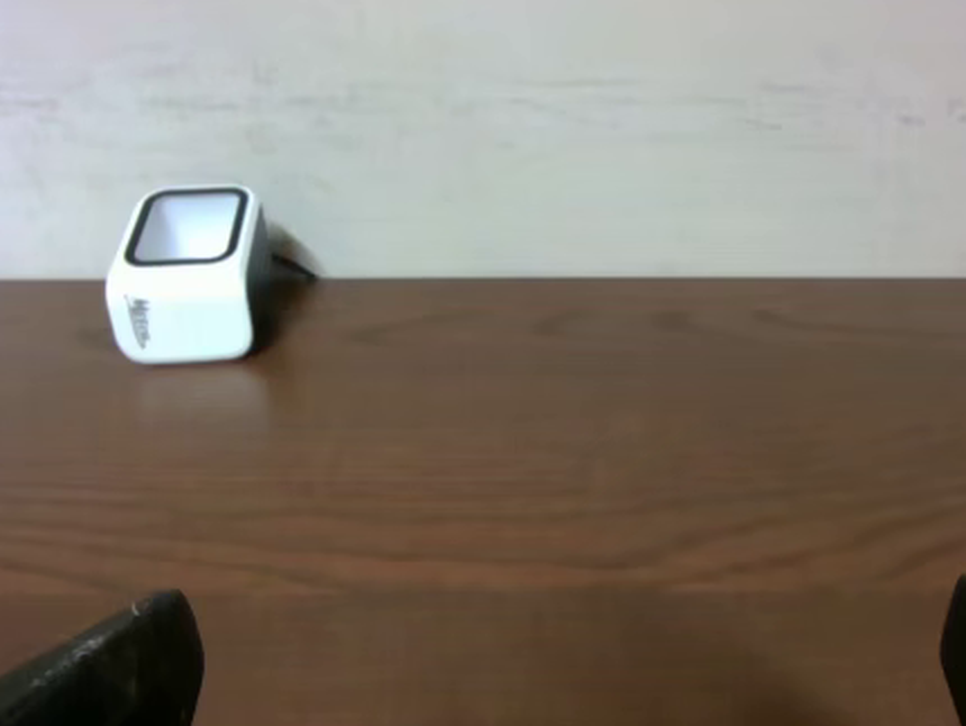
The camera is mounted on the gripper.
Approach-axis distance from fingertips to the white barcode scanner, please.
about 37 centimetres
Sideways, where's the white barcode scanner compared to the fingertips?
24 centimetres to the left
